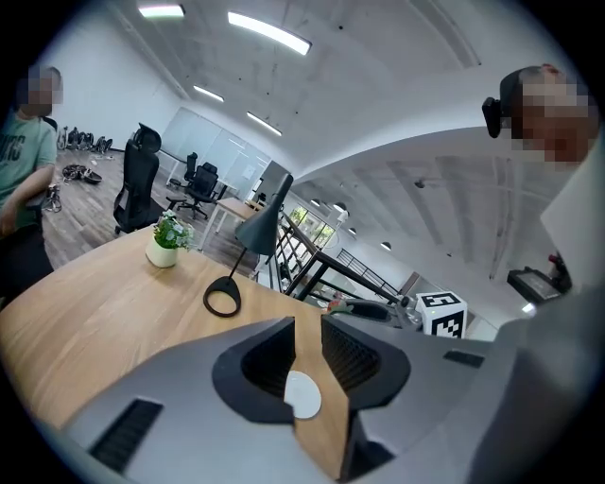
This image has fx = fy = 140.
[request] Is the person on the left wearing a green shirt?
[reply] Yes, the person on the left is wearing a light green shirt.
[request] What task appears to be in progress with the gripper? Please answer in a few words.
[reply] Reaching towards a round white object
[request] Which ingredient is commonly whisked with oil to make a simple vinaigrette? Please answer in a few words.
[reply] Vinegar
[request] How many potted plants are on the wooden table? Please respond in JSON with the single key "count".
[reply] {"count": 1}
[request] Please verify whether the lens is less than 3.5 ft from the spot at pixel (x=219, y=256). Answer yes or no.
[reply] no
